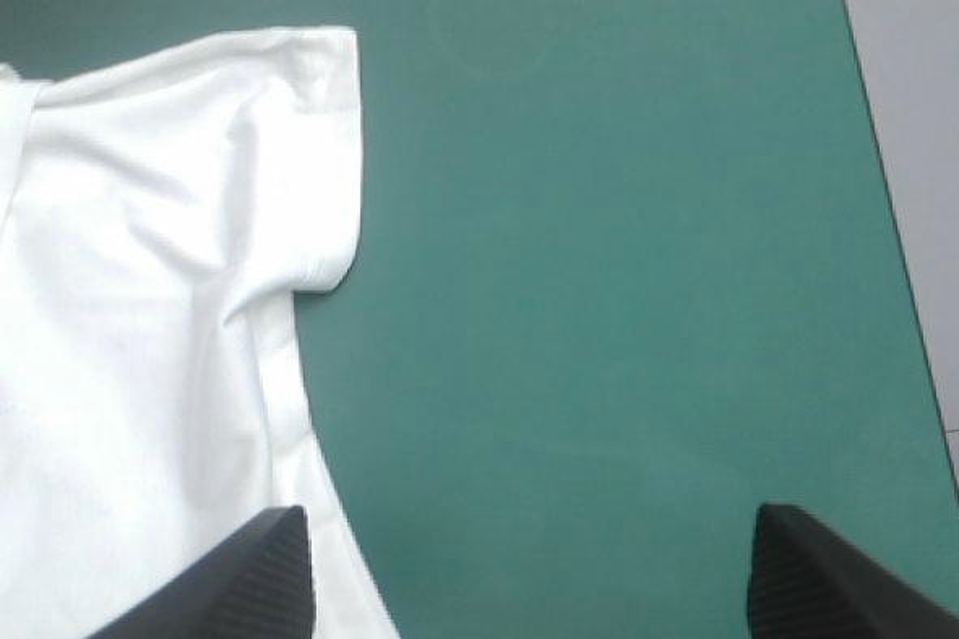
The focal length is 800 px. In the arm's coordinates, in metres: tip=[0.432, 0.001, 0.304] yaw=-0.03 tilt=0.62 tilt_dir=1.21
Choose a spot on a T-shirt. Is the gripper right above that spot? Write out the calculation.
T-shirt: at (164, 276)
Spot straight below the gripper: (397, 540)
Error right in the picture ≈ -0.101 m
Error up in the picture ≈ 0.106 m
Picture right, in the arm's axes = (cos(yaw), sin(yaw)) = (cos(-0.03), sin(-0.03)) = (1.000, -0.030)
Picture up, in the arm's axes = (-sin(yaw), cos(yaw)) = (0.030, 1.000)
Move = error right · picture right + error up · picture up = -0.101 · (1.000, -0.030) + 0.106 · (0.030, 1.000) = (-0.098, 0.109) m
Goal = tip + move = (0.432, 0.001) + (-0.098, 0.109) = (0.334, 0.110) m
Length of the move = √((-0.098)² + 0.109²) = 0.147 m
Lined up (within 0.02 m)? 0.147 ≥ 0.02, so no
